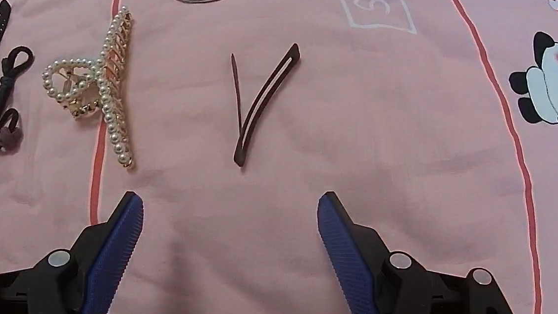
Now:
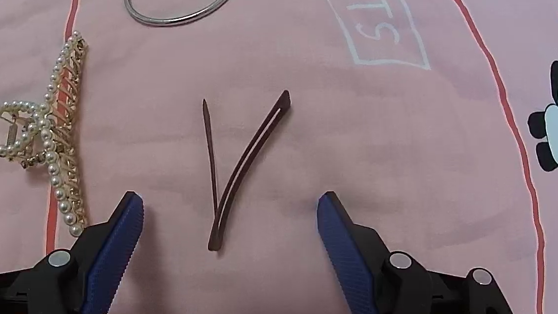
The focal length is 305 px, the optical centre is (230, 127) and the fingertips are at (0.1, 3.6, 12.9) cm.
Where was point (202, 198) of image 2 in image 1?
[229, 127]
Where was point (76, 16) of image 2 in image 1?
out of view
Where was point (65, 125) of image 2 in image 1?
[114, 80]
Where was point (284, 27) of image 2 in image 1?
[295, 1]
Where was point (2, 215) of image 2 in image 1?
[50, 160]
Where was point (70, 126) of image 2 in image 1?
[118, 81]
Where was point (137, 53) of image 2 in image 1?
[176, 24]
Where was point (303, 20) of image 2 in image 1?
out of view
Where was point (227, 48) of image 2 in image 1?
[249, 17]
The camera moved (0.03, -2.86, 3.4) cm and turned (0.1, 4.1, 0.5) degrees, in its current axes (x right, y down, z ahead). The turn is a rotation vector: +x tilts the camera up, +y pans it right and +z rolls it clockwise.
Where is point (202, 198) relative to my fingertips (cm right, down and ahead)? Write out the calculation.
Same point in image 1: (229, 127)
Lens distortion: small
Corrected for the turn = (229, 127) rotated by (-0.1, -4.1, -0.5) degrees = (207, 128)
Shift in y = 128 - 198 = -70 px
Pixels from centre = 128 - 127 = 1 px
Depth = (focal length * move down - pixels from centre * move ahead) / shift = (305 * (-2.86) - 1 * 3.4) / (-70) = (-872.3 - 3.4) / (-70) = -875.7 / (-70) = 12.5 cm
Right of the camera = (x - centre x) * depth / focal length = (202 - 230) * 12.5 / 305 = -1.1 cm
Down from the camera = (y - centre y) * depth / focal length = (198 - 127) * 12.5 / 305 = 2.9 cm
From the fingertips = (right, down, depth) - fingertips = (-1.1, 2.9, 12.5) - (0.1, 3.6, 12.9) = (-1.2, -0.7, -0.4) cm
Between the fingers? yes
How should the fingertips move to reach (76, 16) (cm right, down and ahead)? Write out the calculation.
Same point in image 1: out of view, so can't triangulate
Depth: about 17.9 cm
Right of the camera: about -10.6 cm
Down from the camera: about -7.6 cm
From the fingertips = (right, down, depth) - fingertips = (-10.6, -7.6, 17.9) - (0.1, 3.6, 12.9) = (-10.7, -11.2, 5.0) cm
Between the fingers? no
